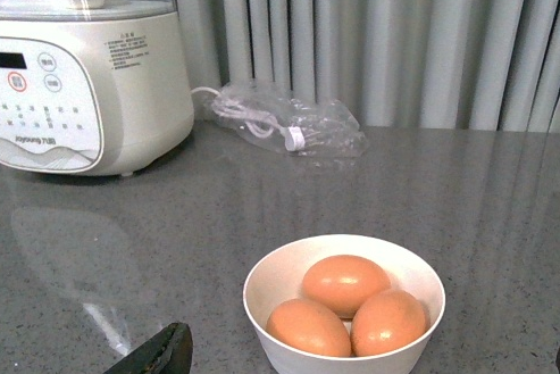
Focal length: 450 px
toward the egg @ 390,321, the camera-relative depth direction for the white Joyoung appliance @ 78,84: closer
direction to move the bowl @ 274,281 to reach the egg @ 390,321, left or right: right
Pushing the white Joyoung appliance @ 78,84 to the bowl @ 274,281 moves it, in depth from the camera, closer
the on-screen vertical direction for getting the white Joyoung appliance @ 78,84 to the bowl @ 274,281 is down
